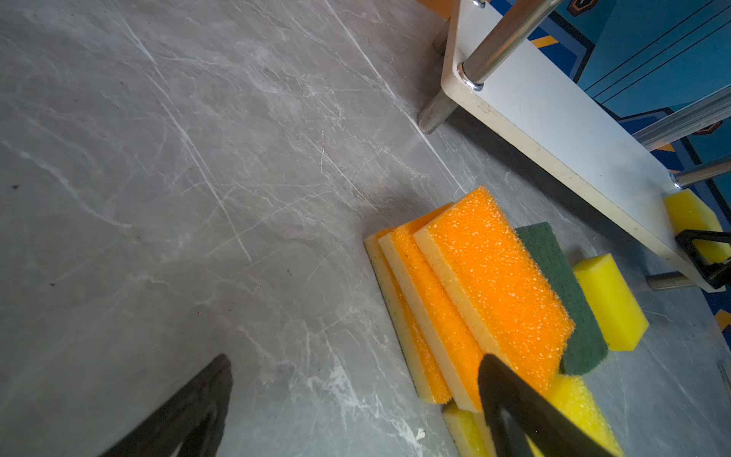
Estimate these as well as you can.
If I'm looking through this camera, how far away is the spot at pixel (298, 256)?
1) 7.1 in
2) 14.5 in
1
Work out how far the spot at pixel (612, 368) is from the camera's viewpoint.
1) 11.6 in
2) 3.3 in
3) 21.8 in
4) 6.1 in
1
Please tell me whether the spot at pixel (416, 111) or the spot at pixel (298, 330) is farther from the camera.
1) the spot at pixel (298, 330)
2) the spot at pixel (416, 111)
2
Give me the depth of the spot at pixel (207, 56).
1) 7.9 in
2) 18.4 in
3) 12.1 in
4) 28.0 in
1
Say the depth of the spot at pixel (440, 339).
1) 23.8 in
2) 6.4 in
3) 12.3 in
4) 46.0 in
2
